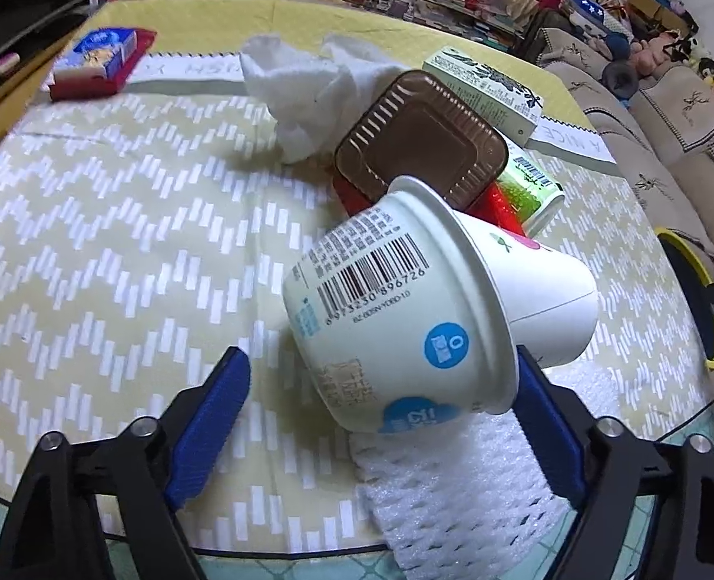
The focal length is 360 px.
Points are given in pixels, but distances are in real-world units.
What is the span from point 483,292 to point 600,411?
0.529ft

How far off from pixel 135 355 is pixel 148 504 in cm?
10.2

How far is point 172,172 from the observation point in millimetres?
183

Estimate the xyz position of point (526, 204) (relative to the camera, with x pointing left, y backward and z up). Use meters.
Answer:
(-0.086, -0.167, 0.042)

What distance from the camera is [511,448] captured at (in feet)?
0.449

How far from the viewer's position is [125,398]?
0.407 ft

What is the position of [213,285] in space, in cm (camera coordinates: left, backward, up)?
(6.6, -15.9, 0.1)

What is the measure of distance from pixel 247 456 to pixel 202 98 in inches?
9.24

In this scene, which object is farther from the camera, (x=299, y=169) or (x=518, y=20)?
(x=518, y=20)

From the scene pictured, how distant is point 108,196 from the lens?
0.541 feet

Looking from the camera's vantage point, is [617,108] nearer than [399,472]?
No

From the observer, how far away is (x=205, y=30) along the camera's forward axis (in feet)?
0.865

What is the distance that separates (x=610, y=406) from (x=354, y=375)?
185mm

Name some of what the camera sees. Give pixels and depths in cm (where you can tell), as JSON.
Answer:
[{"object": "brown plastic tray", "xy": [422, 148], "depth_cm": 13.8}, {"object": "white box", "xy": [487, 86], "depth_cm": 27.4}, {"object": "bin", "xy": [696, 304]}, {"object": "red-and-blue packet", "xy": [101, 60], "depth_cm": 18.3}, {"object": "zigzag tablecloth", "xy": [98, 248], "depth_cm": 15.0}, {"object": "green-and-white bottle", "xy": [528, 186], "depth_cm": 16.8}]

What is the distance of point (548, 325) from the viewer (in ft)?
0.384

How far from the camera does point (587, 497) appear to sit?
52 millimetres

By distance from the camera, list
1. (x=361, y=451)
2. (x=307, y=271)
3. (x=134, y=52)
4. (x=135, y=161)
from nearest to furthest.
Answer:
(x=307, y=271) < (x=361, y=451) < (x=135, y=161) < (x=134, y=52)

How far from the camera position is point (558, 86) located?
1.250 feet
